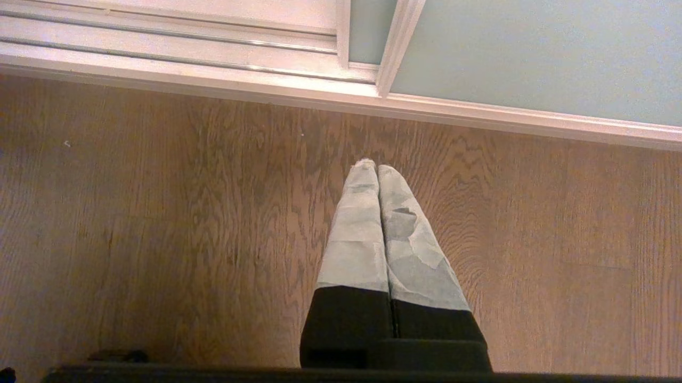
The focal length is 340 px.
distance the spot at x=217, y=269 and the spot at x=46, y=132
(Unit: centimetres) roughly 37.3 cm
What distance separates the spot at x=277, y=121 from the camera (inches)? About 23.0 in.
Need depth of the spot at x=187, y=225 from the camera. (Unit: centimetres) Somewhere near 57.4 cm.
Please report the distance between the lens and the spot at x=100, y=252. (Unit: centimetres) About 56.9 cm.
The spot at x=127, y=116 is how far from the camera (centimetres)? Estimated at 58.0 cm.
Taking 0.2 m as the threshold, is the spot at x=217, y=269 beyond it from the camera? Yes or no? yes
